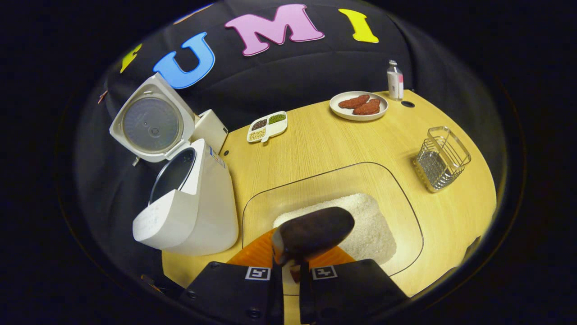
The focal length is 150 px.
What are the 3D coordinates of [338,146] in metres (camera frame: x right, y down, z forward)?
(0.122, -0.058, 0.344)

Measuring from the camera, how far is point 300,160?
1.165 feet

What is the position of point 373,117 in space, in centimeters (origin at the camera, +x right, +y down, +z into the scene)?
(24.1, -16.0, 34.5)

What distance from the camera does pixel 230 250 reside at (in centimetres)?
24.9

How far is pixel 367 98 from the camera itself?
41.9 cm

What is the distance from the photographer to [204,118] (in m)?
0.454

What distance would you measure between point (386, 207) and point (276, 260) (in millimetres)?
219

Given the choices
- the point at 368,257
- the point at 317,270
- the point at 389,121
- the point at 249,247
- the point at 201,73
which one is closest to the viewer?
the point at 317,270

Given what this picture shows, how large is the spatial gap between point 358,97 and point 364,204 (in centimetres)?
45.1

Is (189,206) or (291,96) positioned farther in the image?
(291,96)

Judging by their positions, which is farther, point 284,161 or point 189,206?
point 284,161

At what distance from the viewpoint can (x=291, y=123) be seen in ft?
1.588

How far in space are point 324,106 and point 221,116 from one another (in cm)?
48.3

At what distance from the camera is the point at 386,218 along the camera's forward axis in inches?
7.57

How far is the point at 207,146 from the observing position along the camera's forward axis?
11.61 inches

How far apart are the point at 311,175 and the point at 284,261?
24.9 centimetres

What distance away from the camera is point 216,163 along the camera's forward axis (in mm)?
296

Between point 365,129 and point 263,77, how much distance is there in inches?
18.64

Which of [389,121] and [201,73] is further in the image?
[201,73]

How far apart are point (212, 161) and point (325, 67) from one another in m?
0.615

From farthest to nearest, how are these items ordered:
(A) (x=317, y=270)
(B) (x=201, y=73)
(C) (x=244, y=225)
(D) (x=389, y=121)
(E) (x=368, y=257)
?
1. (B) (x=201, y=73)
2. (D) (x=389, y=121)
3. (C) (x=244, y=225)
4. (E) (x=368, y=257)
5. (A) (x=317, y=270)

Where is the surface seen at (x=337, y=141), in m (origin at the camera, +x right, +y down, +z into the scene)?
(0.124, -0.073, 0.355)

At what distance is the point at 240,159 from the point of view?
0.452 m
